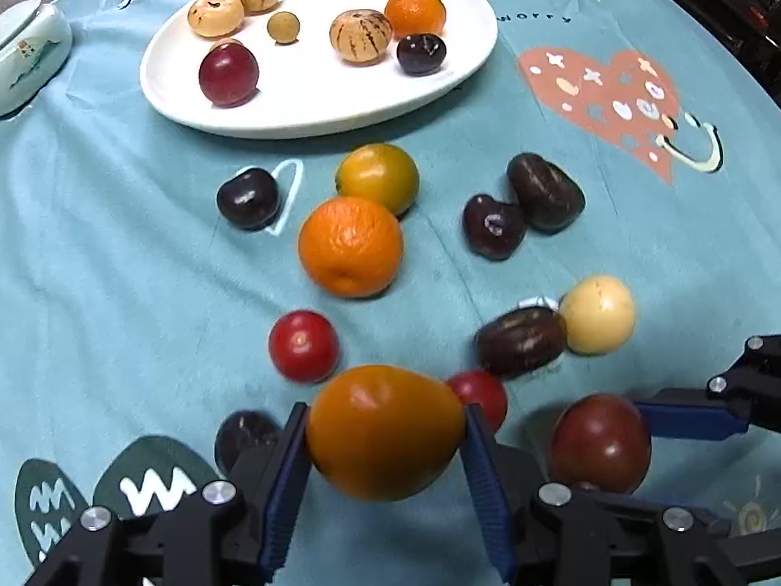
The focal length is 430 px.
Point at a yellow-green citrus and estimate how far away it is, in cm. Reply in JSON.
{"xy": [378, 178], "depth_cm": 19.1}
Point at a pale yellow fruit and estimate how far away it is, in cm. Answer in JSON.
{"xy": [597, 315], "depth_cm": 16.7}
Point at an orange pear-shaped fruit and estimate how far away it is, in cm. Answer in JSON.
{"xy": [381, 432], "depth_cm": 9.6}
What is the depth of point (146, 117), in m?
0.249
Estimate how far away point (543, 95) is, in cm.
25.3
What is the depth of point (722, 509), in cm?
15.3
